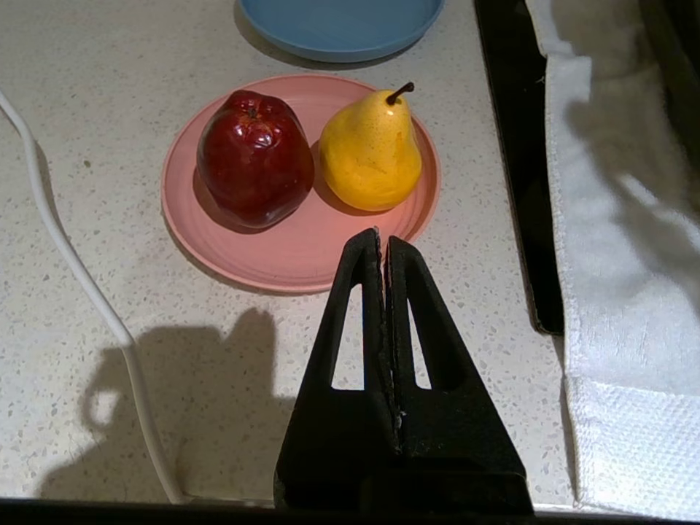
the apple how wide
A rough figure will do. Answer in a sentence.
The apple measures 7 centimeters across.
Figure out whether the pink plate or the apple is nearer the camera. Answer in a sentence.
Looking at the apple and the pink plate, the camera sits closer to the apple.
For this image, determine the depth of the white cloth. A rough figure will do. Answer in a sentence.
Seen from the camera, the white cloth lies at a depth of 29 centimeters.
